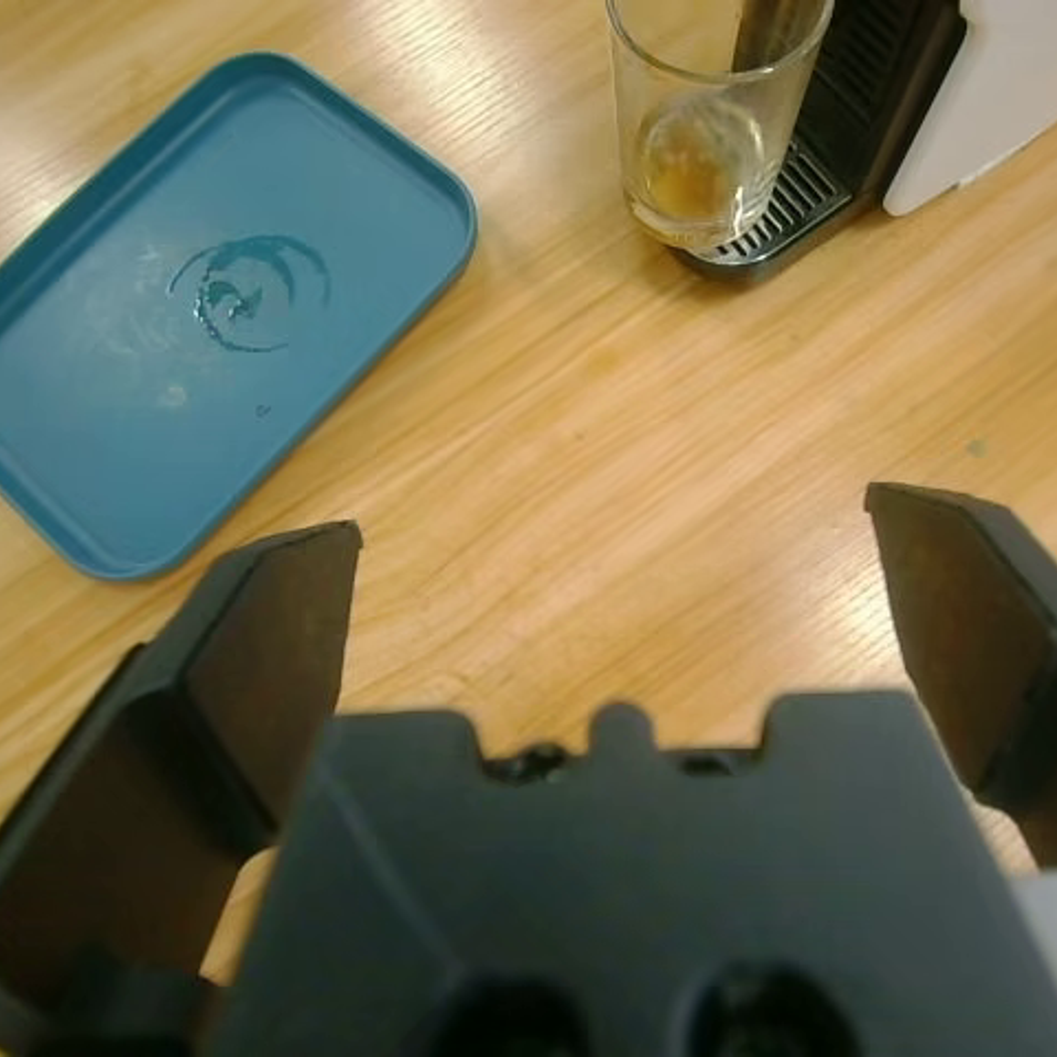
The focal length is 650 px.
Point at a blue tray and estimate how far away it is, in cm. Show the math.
Position in the image: (131, 373)
Opposite edges: (7, 499), (375, 120)
Apparent size = sqrt((375 - 7)^2 + (499 - 120)^2) = 528 px
Actual size ≈ 24.1 cm
Depth = focal length * actual size / apparent size = 650 * 24.1 / 528 = 29.7 cm
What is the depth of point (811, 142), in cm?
28.4
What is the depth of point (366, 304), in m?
0.302
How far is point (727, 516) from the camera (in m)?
0.284
